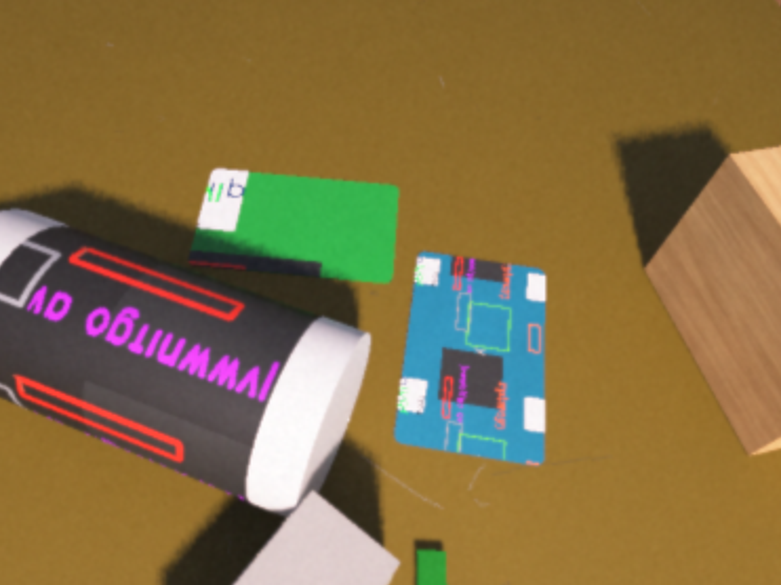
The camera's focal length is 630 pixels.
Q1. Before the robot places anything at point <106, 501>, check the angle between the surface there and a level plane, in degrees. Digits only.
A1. 0

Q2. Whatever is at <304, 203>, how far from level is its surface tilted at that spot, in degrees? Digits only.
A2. 0

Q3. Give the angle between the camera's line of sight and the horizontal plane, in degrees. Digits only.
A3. 57

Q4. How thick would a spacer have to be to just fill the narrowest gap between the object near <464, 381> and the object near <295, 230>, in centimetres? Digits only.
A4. 0.9

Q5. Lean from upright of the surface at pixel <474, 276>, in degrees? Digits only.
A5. 90

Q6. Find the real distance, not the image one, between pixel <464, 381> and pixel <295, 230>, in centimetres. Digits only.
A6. 9.8

